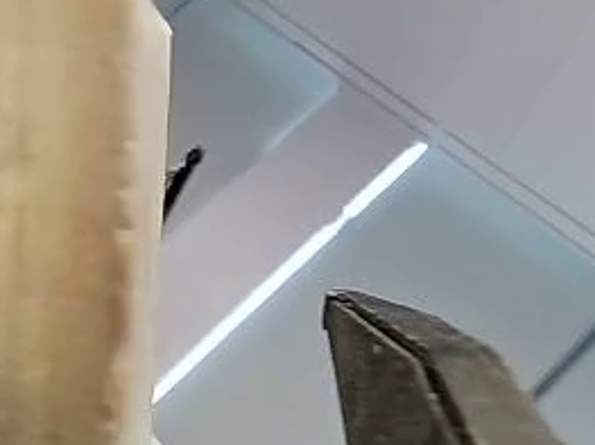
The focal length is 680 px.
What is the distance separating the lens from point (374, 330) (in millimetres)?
83

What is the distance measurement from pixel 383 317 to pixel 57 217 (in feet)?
0.14

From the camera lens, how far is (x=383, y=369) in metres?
0.08

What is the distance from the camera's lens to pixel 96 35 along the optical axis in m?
0.06

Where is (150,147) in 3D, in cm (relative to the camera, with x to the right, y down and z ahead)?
(-1.5, -0.7, 6.7)

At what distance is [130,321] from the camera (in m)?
0.07

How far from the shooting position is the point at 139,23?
0.209ft

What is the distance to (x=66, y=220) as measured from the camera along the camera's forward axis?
0.06 meters

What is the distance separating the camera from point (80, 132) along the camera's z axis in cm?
6.3

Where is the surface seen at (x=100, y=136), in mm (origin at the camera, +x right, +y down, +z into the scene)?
(-19, -8, 63)

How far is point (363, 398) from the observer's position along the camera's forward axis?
86 millimetres

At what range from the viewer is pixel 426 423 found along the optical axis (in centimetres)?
7.0

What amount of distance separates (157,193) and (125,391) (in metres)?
0.02

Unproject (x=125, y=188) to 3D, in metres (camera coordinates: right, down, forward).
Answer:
(-0.017, -0.003, 0.065)
